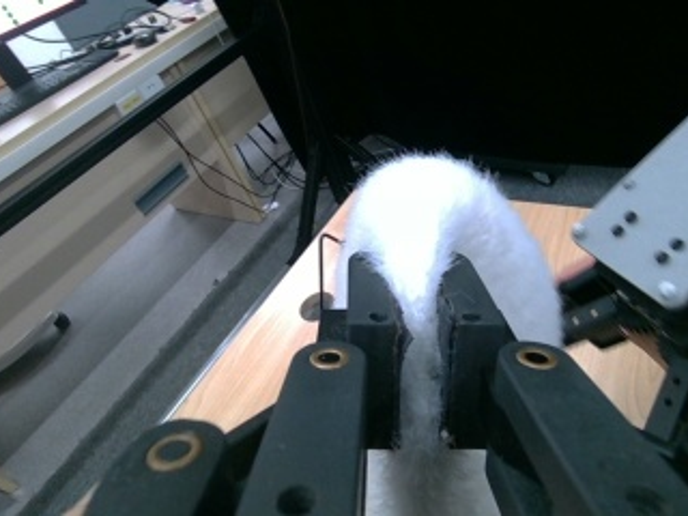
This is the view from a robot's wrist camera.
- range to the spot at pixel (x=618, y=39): 1180 mm
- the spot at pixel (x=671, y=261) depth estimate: 179 mm
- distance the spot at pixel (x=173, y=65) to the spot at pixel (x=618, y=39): 1275 mm
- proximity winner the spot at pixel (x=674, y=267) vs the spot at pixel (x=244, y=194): the spot at pixel (x=674, y=267)
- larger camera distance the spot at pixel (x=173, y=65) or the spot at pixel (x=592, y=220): the spot at pixel (x=173, y=65)
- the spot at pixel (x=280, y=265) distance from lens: 1671 mm
